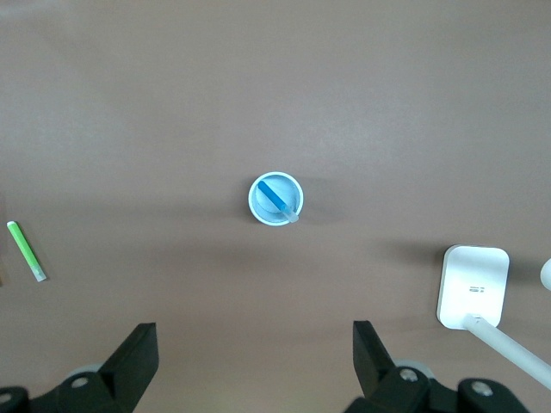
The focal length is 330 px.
### How far does the camera sit from pixel (x=471, y=96)?
611 millimeters

### Distance between the blue marker located at (x=276, y=198) and pixel (x=29, y=89) please
516 millimeters

### the depth at the blue marker located at (x=276, y=198)?
593 millimeters

### How far does the camera sit from pixel (x=92, y=103)?
629 millimeters

### distance pixel (x=399, y=144) and pixel (x=345, y=250)
227 millimeters

### How far does the camera sit from pixel (x=399, y=144)?
625 millimeters

### What distance separates pixel (x=304, y=43) from the camera?
608 millimeters

### Camera distance of pixel (x=29, y=89)?
629 millimeters

